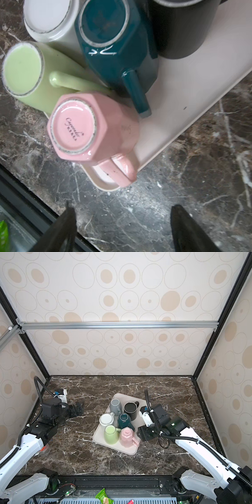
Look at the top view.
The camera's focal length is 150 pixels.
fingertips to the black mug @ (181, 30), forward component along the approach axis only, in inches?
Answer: approx. 5.2 inches
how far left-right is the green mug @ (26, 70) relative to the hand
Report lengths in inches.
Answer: left: 4.1 inches
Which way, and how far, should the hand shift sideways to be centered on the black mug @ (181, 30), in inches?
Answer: right: 2.6 inches
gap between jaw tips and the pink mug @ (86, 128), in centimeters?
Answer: approx. 7.0 centimeters
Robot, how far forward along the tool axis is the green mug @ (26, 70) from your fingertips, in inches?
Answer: approx. 4.3 inches
